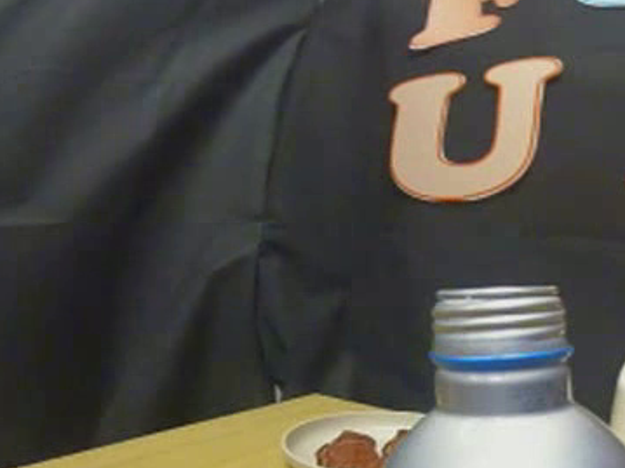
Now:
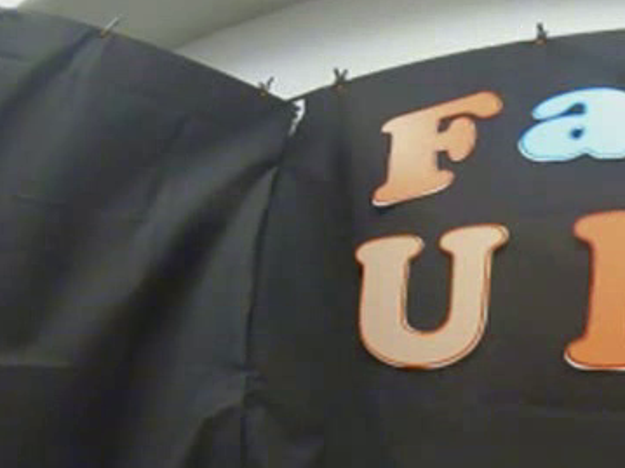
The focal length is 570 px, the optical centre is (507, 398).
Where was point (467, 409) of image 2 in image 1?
[512, 244]
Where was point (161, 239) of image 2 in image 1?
[172, 88]
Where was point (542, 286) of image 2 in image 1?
[602, 115]
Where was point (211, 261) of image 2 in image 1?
[228, 110]
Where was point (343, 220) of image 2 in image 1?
[376, 71]
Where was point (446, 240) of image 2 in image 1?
[492, 74]
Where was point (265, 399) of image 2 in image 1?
[285, 252]
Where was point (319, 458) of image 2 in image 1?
[344, 316]
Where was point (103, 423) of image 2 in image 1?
[101, 283]
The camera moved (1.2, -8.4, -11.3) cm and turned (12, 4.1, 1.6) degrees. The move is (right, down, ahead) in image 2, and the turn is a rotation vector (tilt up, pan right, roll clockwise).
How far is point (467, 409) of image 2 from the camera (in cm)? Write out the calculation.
In image 1: (512, 244)
Lens distortion: too large to triangulate
Depth by eye: about 88.0 cm
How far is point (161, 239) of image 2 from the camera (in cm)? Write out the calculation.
In image 1: (172, 88)
Lens distortion: too large to triangulate
Depth by eye: about 83.5 cm
